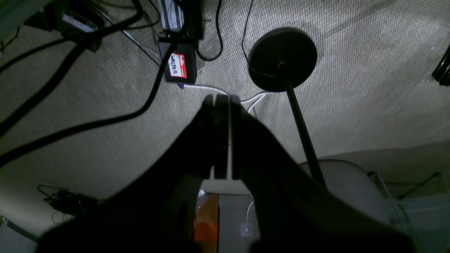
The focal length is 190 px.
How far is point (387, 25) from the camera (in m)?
0.494
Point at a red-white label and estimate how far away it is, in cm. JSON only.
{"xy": [177, 66], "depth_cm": 52.5}
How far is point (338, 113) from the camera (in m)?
0.722
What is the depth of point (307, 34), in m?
0.507
